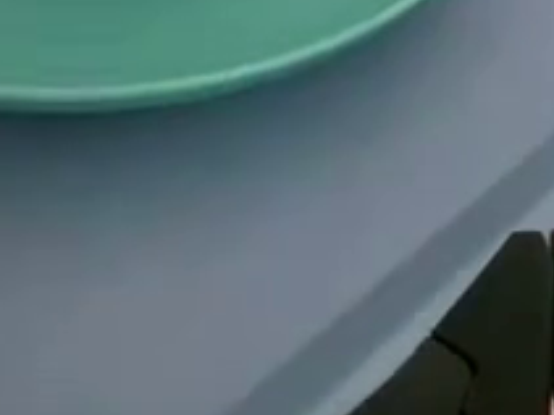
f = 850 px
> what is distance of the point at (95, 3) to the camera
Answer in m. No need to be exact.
0.23
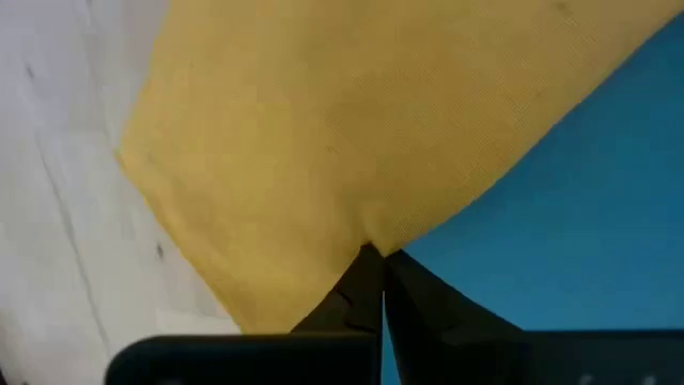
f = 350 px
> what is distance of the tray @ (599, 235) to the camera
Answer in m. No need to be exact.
0.11
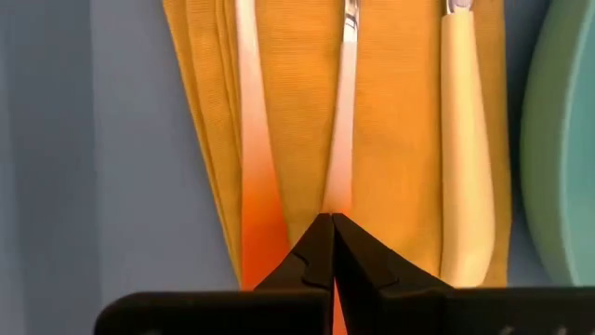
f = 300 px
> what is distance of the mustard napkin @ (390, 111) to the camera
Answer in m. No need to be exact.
0.12
